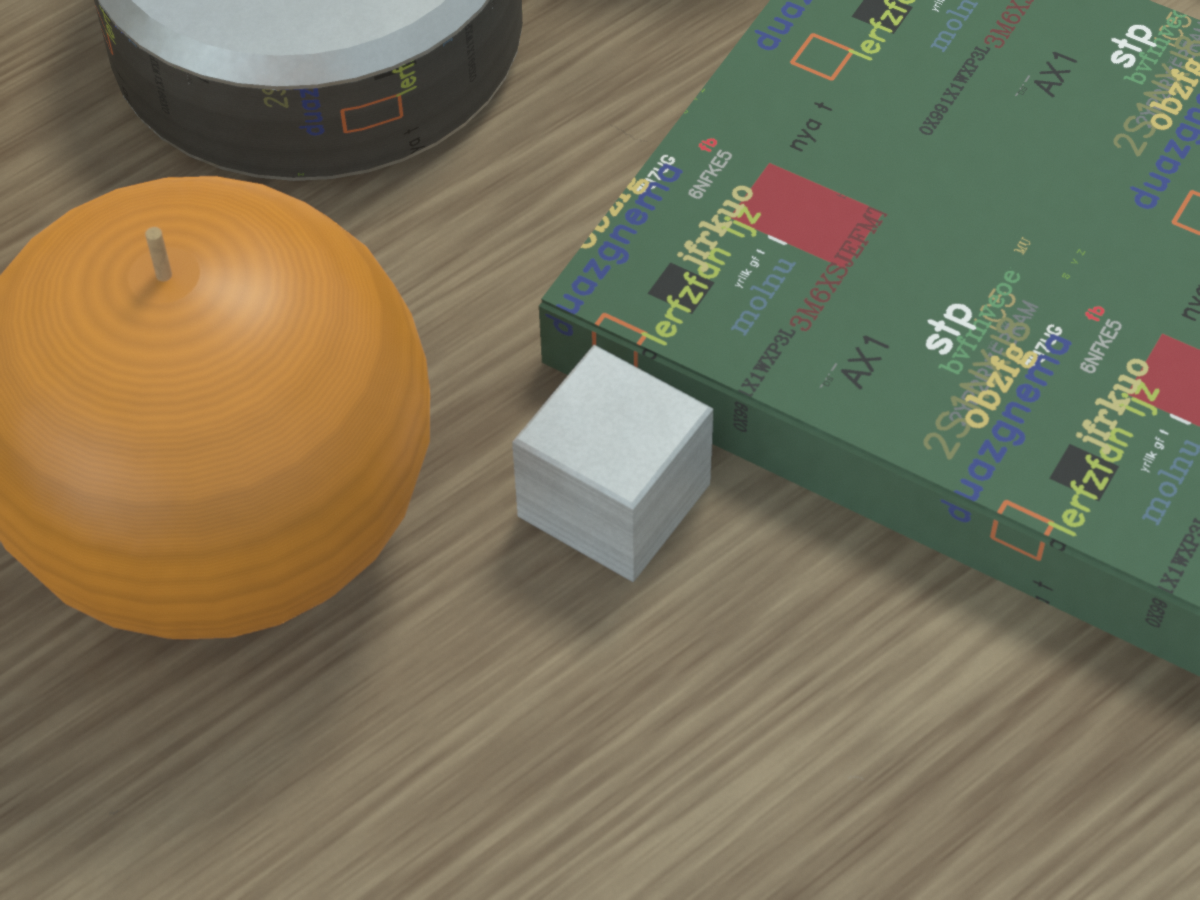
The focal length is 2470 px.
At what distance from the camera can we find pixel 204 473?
0.377 m

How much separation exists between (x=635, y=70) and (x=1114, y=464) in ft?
0.454

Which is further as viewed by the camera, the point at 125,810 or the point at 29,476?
the point at 125,810

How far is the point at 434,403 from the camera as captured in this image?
1.501 ft

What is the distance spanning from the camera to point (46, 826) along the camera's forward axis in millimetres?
410

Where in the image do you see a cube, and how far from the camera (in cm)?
[613,462], 41.9 cm

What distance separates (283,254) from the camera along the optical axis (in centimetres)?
39.1

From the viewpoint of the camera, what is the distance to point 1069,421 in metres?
0.431

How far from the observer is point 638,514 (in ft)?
1.373

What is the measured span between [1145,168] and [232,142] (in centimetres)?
17.4

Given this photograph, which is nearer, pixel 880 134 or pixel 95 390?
pixel 95 390

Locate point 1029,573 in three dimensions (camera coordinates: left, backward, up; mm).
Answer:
(-74, -427, -21)

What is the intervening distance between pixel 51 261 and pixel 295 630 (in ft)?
0.263

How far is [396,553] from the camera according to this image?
0.439m

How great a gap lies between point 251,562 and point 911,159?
156 millimetres

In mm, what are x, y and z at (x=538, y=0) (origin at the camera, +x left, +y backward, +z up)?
(13, -515, 94)

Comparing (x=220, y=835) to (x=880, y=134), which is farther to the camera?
(x=880, y=134)

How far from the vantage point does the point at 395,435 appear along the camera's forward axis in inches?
15.60
